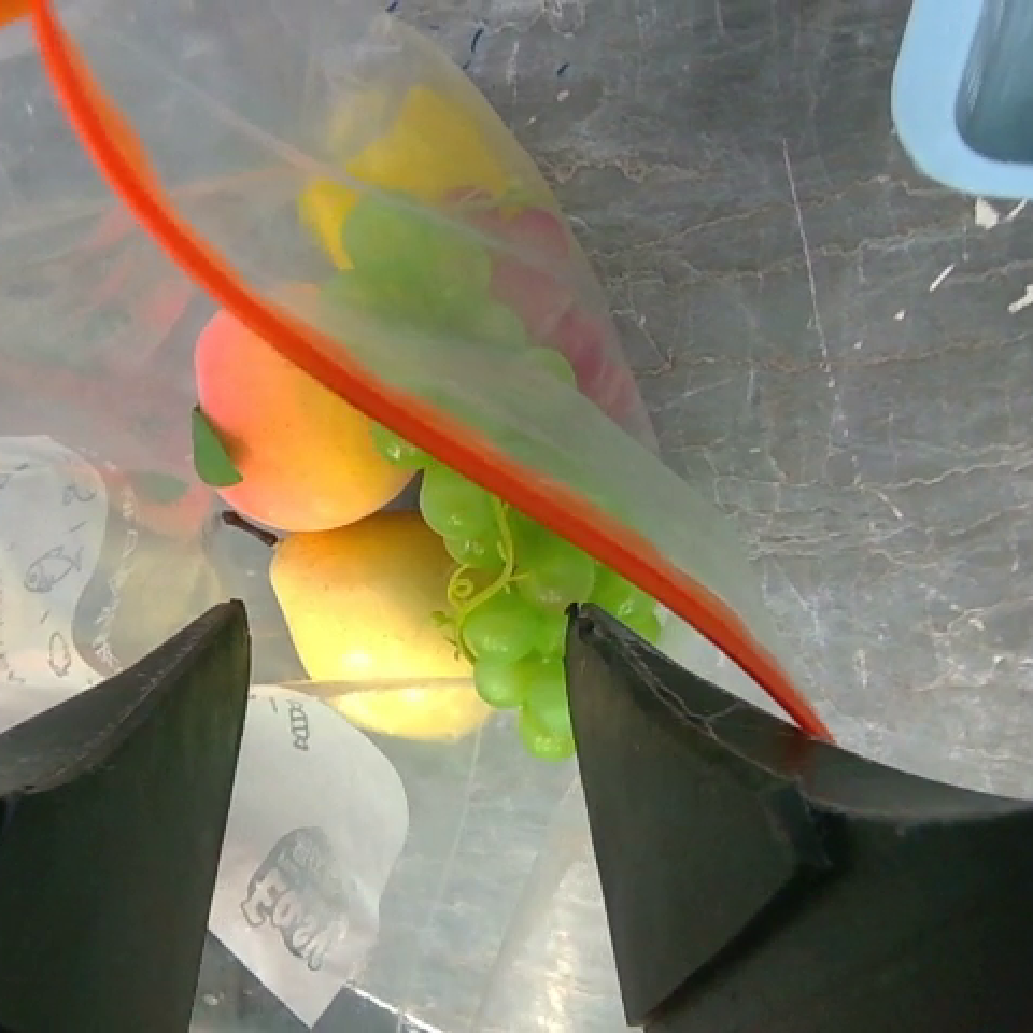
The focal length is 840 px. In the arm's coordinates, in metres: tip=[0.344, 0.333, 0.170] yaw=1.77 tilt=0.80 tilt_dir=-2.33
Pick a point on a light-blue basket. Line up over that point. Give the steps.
Light-blue basket: pixel (997, 76)
Spot straight below the gripper: (642, 465)
Error right in the picture ≈ 0.082 m
Error up in the picture ≈ 0.108 m
Picture right, in the arm's axes = (cos(yaw), sin(yaw)) = (cos(1.77), sin(1.77)) = (-0.198, 0.980)
Picture up, in the arm's axes = (-sin(yaw), cos(yaw)) = (-0.980, -0.198)
Move = error right × picture right + error up × picture up = 0.082 × (-0.198, 0.980) + 0.108 × (-0.980, -0.198) = (-0.122, 0.059) m
Target = tip + move = (0.344, 0.333) + (-0.122, 0.059) = (0.222, 0.392) m
Length of the move = √((-0.122)² + 0.059²) = 0.136 m
Lined up before the move (within 0.02 m)? 0.136 ≥ 0.02, so no
